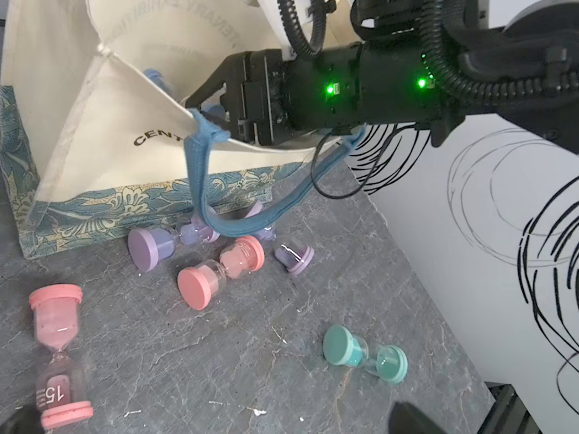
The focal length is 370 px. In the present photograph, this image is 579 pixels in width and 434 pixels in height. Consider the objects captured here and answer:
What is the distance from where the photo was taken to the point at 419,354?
0.607m

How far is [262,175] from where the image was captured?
45.4 cm

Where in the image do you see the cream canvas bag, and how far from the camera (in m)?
(90, 112), 0.211 m

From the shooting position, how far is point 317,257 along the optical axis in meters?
0.567

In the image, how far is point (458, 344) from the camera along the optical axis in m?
0.682

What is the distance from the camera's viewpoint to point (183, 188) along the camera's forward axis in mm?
367

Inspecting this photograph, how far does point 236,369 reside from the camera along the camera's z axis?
0.397m

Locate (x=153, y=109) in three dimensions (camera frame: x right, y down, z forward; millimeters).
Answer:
(-93, -69, 238)

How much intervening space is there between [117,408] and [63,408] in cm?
6.4

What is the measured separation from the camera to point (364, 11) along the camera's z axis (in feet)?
0.792

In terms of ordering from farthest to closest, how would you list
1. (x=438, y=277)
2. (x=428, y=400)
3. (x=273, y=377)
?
(x=438, y=277) → (x=428, y=400) → (x=273, y=377)

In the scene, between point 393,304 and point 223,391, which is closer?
point 223,391

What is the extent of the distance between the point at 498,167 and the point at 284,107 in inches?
19.28

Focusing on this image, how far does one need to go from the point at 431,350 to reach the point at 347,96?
479 millimetres

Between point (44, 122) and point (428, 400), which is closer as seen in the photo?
point (44, 122)

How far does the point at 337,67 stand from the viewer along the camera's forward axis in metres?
0.269

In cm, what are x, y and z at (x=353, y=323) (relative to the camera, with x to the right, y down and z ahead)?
(8.1, 13.8, 54.5)
